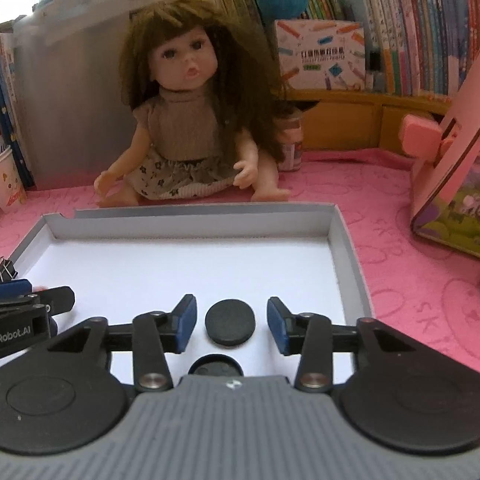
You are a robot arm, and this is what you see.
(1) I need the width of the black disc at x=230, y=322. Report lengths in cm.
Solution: 3.3
